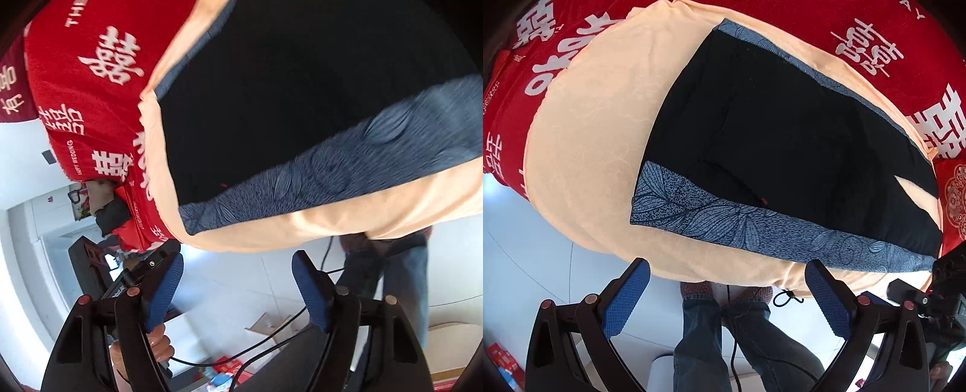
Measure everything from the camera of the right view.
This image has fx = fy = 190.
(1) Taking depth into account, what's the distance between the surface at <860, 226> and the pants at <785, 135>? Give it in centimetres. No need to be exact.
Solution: My estimate is 17 centimetres.
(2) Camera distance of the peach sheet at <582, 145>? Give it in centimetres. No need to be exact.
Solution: Estimated at 18 centimetres.
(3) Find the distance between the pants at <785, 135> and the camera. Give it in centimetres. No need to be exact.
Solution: 21 centimetres, roughly.
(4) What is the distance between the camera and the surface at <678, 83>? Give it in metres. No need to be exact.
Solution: Roughly 0.18 metres.
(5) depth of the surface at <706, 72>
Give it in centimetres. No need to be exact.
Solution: Somewhere near 19 centimetres.
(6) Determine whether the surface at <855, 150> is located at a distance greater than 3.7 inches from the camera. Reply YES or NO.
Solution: YES
